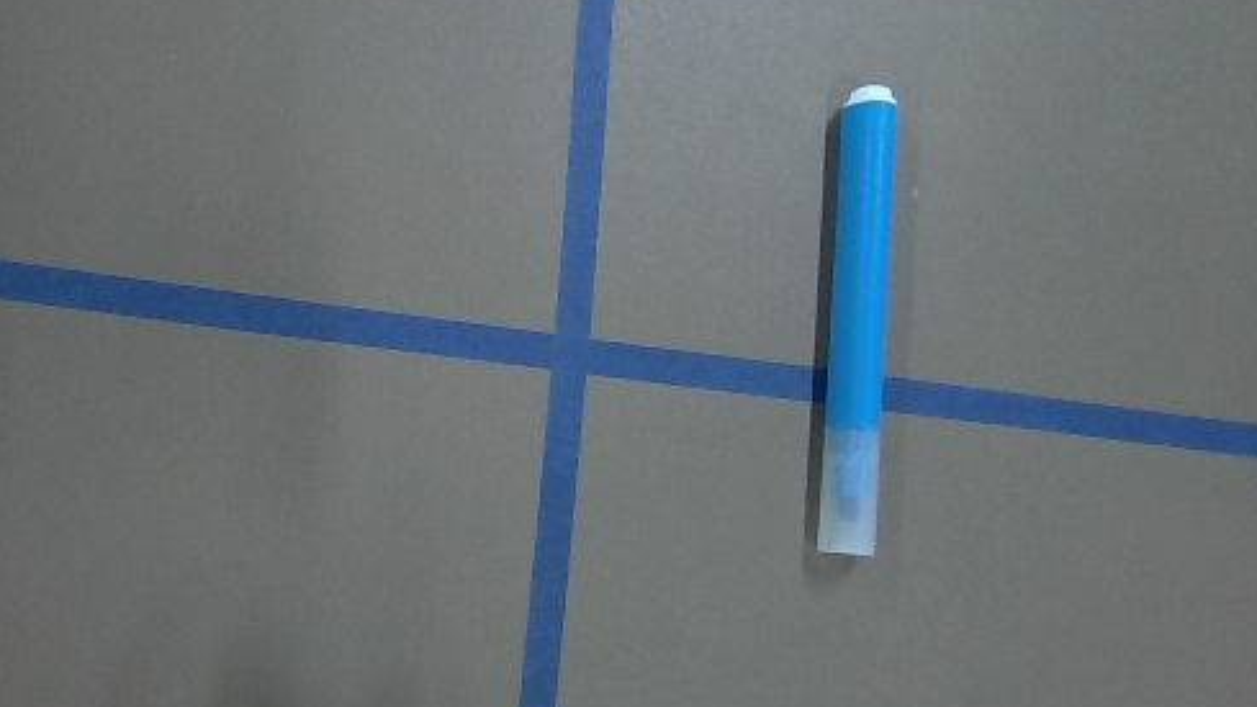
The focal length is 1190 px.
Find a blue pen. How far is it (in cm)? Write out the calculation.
Position in the image: (849, 505)
Edges: (845, 554), (872, 86)
Span in the image = sqrt((872 - 845)^2 + (554 - 86)^2) = 469 px
Physical span: about 13.2 cm
Depth = focal length * physical span / span in the image = 1190 * 13.2 / 469 = 33.5 cm
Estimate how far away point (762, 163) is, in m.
0.343
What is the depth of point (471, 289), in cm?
32.6
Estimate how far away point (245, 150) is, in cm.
32.0
